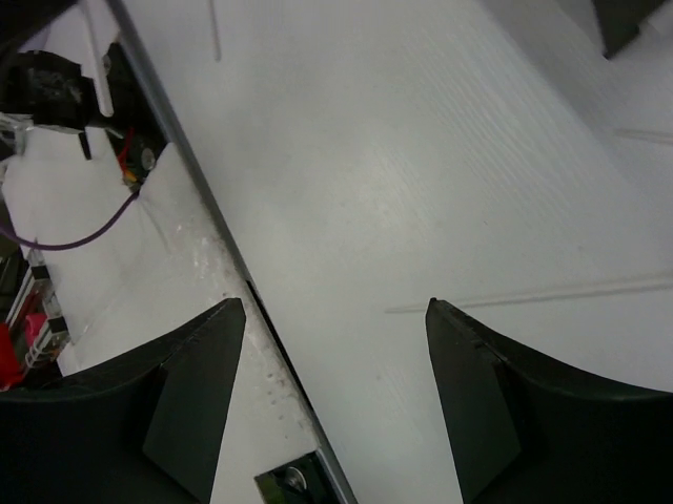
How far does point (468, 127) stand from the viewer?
303mm

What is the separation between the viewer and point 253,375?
1.543 ft

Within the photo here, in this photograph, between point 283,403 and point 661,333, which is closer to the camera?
point 661,333

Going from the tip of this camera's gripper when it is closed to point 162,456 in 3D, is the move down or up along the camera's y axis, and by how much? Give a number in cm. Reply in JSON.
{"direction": "down", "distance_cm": 2.1}

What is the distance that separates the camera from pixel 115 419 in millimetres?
66

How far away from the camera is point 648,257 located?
0.804 feet

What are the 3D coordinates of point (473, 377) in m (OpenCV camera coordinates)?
(0.033, 0.030, 0.098)

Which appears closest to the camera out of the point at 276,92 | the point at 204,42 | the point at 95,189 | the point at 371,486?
the point at 371,486

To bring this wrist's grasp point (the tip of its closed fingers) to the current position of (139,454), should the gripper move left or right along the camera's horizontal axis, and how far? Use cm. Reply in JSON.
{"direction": "left", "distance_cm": 3.5}

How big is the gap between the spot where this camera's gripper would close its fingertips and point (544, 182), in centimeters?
20.1

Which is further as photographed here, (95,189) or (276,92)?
(95,189)

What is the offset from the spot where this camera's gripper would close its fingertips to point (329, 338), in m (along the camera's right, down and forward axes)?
(-0.003, 0.064, 0.251)

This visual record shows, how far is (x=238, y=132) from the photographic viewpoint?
1.487 ft

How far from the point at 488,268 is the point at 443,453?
0.521ft

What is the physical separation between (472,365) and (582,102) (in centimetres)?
23.5

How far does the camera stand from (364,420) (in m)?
0.383

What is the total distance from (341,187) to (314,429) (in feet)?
0.808

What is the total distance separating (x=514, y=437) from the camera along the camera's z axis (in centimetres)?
7.5

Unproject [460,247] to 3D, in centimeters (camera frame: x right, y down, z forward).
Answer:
(9.7, -0.2, 31.4)

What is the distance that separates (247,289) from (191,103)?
236 mm

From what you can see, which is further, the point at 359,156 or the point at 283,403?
the point at 283,403

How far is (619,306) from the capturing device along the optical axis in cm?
25.5

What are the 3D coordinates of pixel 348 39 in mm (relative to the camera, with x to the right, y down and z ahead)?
(14, -183, 358)

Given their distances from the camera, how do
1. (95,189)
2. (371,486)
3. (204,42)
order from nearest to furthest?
(371,486)
(204,42)
(95,189)

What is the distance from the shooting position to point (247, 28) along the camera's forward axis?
1.410ft

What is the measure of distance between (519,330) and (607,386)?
242 millimetres

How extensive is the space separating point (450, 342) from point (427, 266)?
0.720 feet
